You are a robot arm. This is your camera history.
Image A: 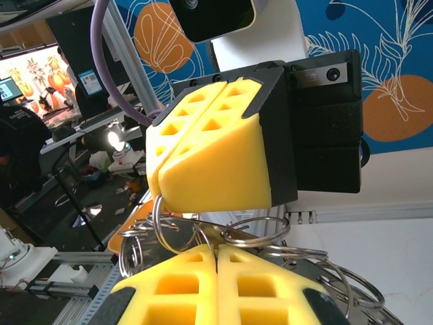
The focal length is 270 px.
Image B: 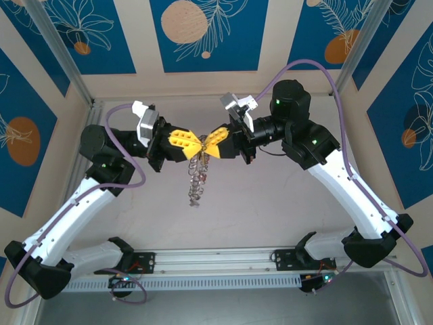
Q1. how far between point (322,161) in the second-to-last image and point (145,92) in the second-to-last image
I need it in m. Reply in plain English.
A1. Measured in 3D, the distance from point (322,161) in the second-to-last image to point (145,92) in the second-to-last image is 0.681 m.

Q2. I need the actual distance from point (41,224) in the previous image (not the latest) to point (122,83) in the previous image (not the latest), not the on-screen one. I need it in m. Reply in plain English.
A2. Point (122,83) in the previous image (not the latest) lies at a distance from point (41,224) in the previous image (not the latest) of about 2.847 m.

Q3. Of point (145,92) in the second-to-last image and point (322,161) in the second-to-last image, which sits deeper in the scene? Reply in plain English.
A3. Of point (145,92) in the second-to-last image and point (322,161) in the second-to-last image, the one sitting further away is point (145,92) in the second-to-last image.

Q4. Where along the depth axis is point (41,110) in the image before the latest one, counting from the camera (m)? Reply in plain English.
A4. Along the camera's viewing axis, point (41,110) in the image before the latest one is 3.817 m out.

